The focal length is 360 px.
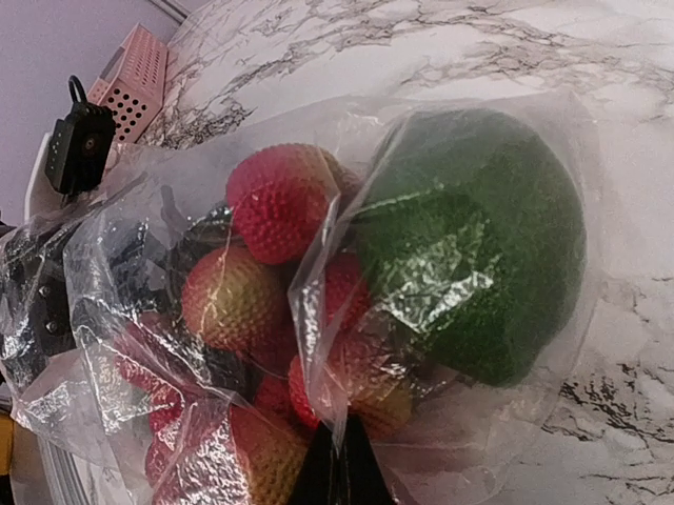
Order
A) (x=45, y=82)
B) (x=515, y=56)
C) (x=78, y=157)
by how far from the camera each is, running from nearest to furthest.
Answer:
(x=515, y=56) < (x=78, y=157) < (x=45, y=82)

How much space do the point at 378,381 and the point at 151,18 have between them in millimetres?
903

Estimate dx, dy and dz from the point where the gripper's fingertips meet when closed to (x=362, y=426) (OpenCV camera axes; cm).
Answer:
(0.8, -0.7, -0.9)

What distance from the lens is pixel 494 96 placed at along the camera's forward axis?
0.490ft

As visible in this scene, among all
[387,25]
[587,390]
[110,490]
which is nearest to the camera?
[587,390]

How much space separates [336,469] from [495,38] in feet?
0.671

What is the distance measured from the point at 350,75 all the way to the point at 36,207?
0.722 ft

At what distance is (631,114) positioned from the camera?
0.106 metres

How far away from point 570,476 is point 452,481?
0.043m

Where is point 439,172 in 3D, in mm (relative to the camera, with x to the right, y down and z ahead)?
(31, -22, 97)

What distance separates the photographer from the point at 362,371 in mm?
94

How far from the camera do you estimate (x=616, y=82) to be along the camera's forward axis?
112 millimetres

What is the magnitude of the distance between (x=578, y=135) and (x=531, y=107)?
2.6cm

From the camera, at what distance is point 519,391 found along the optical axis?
106 mm

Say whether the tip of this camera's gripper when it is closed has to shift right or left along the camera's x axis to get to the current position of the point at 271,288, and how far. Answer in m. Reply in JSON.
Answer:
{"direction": "left", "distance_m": 0.019}

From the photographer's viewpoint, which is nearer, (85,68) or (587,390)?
(587,390)

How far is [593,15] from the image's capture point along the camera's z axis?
125 millimetres

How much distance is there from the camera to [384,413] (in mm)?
93

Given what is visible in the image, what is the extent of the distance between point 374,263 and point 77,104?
0.191 m

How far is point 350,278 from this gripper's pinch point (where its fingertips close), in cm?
4.5

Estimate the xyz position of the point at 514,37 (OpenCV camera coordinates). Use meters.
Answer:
(0.098, -0.112, 0.151)

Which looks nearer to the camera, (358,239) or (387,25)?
(358,239)

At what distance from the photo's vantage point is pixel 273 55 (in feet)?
0.959

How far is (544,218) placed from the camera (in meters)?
0.089

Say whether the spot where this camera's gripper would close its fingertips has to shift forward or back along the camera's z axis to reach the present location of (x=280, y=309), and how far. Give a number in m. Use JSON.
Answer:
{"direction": "forward", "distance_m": 0.021}

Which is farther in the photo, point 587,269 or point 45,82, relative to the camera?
point 45,82

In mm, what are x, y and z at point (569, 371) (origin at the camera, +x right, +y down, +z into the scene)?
(80, 41, 98)
